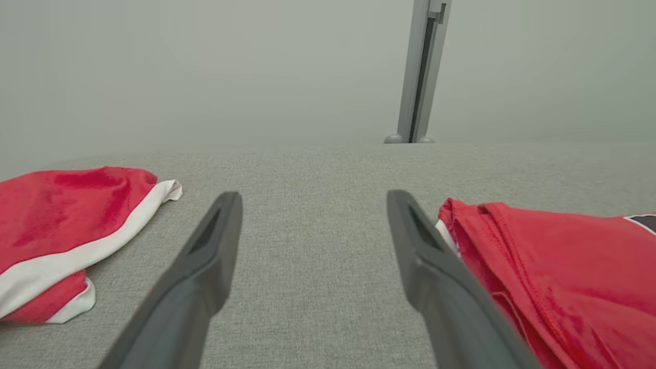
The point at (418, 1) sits 67 centimetres from the camera.
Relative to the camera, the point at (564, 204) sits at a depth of 34 centimetres.
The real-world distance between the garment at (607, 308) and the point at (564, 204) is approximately 17 centimetres.
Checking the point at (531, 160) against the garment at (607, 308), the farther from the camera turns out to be the point at (531, 160).
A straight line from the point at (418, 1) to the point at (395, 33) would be 7 centimetres long.
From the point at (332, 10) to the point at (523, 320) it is 63 centimetres.
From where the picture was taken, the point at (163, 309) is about 7 centimetres away.
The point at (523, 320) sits 19 centimetres from the camera.
